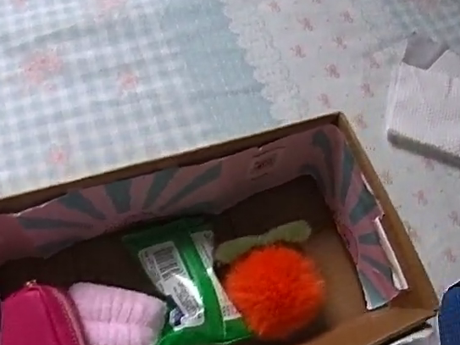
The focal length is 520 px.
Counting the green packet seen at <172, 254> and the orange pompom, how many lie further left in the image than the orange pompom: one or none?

One.

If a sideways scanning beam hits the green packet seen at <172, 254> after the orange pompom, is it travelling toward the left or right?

Left.

